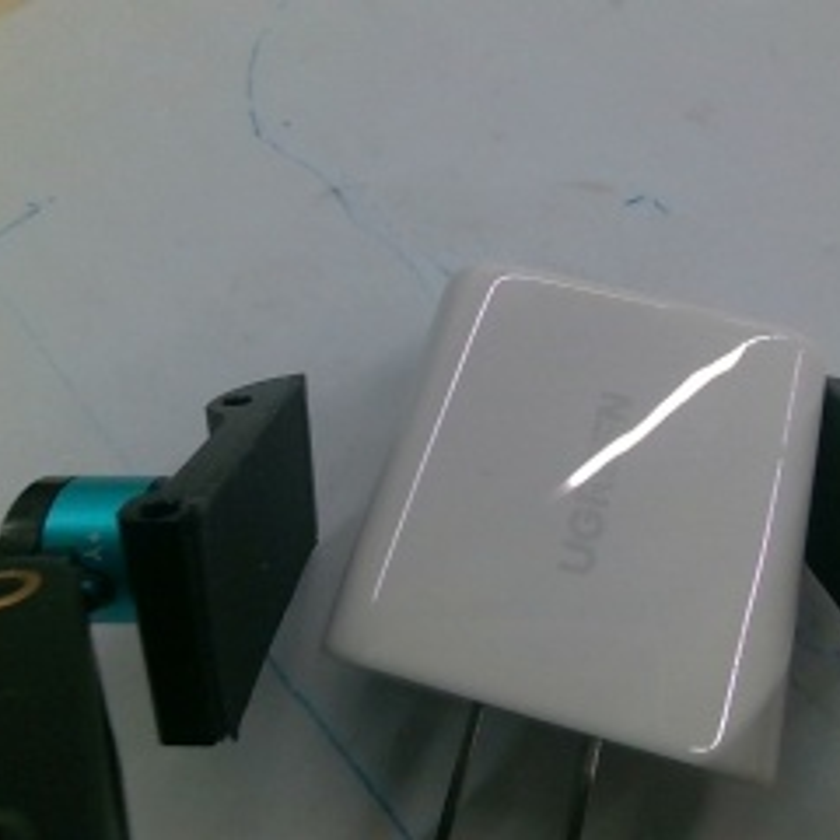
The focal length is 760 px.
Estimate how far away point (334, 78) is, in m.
0.140
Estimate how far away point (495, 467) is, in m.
0.081
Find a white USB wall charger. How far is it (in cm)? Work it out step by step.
Location: (575, 568)
Edge pixels: (546, 720), (660, 301)
Size in pixels = sqrt((660 - 546)^2 + (720 - 301)^2) = 434 px
Physical size ≈ 4.7 cm
Depth = focal length * physical size / size in pixels = 760 * 4.7 / 434 = 8.2 cm
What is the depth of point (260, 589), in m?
0.080
